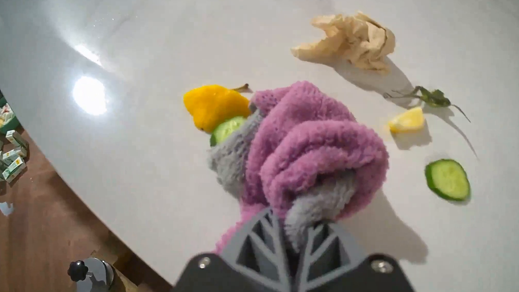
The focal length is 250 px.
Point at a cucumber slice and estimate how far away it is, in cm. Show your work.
Location: (228, 130)
Edge pixels: (210, 143), (240, 115)
Span in the image = √((240 − 210)² + (143 − 115)²) = 41 px
Real span ≈ 2.1 cm
Distance from the camera = focal length × real span / span in the image = 250 × 2.1 / 41 = 12.8 cm
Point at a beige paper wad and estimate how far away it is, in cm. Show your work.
Location: (350, 42)
Edge pixels: (341, 59), (348, 15)
Span in the image = √((348 − 341)² + (59 − 15)²) = 45 px
Real span ≈ 3.1 cm
Distance from the camera = focal length × real span / span in the image = 250 × 3.1 / 45 = 17.2 cm
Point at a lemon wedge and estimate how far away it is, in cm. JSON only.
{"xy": [407, 120], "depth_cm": 15.7}
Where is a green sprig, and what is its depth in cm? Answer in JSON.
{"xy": [432, 99], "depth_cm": 17.7}
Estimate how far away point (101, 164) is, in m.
0.116
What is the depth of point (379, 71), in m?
0.187
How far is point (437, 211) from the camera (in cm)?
13.4
